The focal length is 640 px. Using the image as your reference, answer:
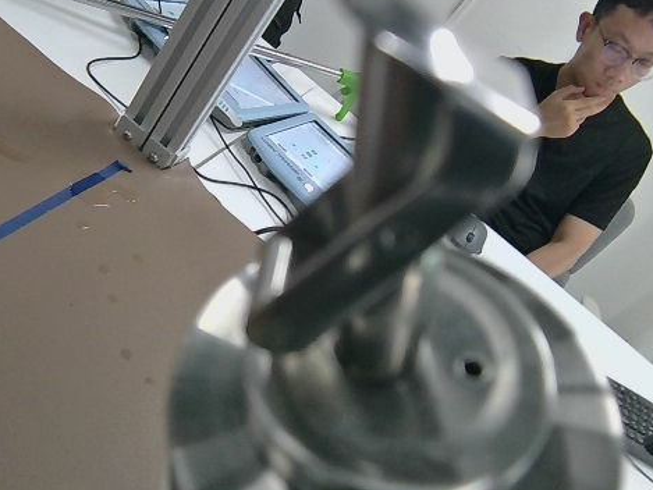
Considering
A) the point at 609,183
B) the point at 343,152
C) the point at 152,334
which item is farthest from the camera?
the point at 609,183

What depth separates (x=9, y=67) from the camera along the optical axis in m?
0.57

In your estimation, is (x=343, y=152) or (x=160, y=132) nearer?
(x=160, y=132)

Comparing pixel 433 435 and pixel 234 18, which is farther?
pixel 234 18

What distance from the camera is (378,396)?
14.4cm

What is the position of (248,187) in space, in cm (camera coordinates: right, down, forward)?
(-10.6, -7.9, 87.0)

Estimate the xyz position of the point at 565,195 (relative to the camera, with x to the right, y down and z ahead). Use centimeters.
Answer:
(56.0, -11.7, 154.2)

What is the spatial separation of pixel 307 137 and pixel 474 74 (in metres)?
0.92

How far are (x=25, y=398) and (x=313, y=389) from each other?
11.89 inches

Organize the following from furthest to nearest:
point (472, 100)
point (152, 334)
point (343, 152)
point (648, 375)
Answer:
point (648, 375) → point (343, 152) → point (152, 334) → point (472, 100)

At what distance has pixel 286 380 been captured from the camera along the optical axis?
14.7cm

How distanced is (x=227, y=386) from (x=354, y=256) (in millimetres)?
48

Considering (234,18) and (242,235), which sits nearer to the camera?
(234,18)

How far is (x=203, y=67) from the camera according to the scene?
0.54 meters

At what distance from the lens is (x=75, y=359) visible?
420 millimetres

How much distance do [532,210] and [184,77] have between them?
1192 millimetres

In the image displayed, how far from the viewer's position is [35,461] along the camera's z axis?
1.188 feet

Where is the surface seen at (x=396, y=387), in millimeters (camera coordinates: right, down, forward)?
(15, 31, 145)

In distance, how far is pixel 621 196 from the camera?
5.022 feet

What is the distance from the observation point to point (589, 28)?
1.40 metres

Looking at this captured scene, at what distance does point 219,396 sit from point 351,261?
0.158 feet

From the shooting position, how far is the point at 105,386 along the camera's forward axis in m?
0.42

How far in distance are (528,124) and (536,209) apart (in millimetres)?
1528
